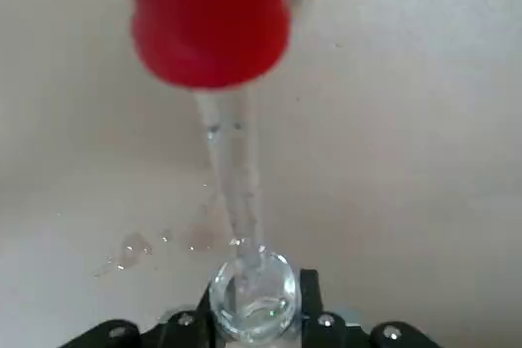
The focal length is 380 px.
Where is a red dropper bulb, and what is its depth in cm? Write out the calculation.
Pixel: (210, 17)
Edge pixels: (135, 6), (284, 6)
Size in pixels = 284 − 135 = 149 px
Physical size ≈ 2.4 cm
Distance = focal length × physical size ÷ size in pixels = 380 × 2.4 ÷ 149 = 6.1 cm
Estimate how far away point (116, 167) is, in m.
0.319
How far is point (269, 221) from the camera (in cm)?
29.8
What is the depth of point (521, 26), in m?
0.307
